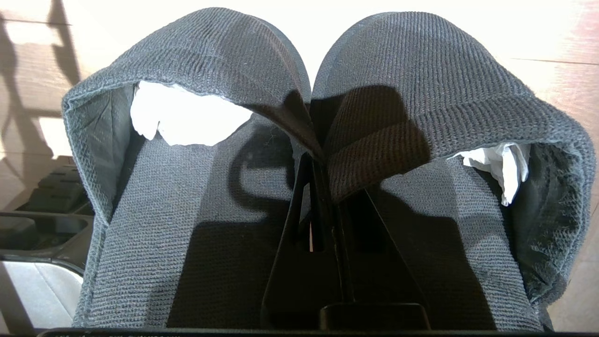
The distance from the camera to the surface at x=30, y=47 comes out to 0.401 meters.
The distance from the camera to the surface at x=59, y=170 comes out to 0.417 meters.
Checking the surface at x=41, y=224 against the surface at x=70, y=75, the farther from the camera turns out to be the surface at x=70, y=75.
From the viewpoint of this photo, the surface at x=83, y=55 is 0.402 meters away.
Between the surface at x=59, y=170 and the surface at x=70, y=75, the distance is 0.133 meters.
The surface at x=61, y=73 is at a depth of 0.415 meters.
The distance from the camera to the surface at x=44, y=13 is 0.384 meters.
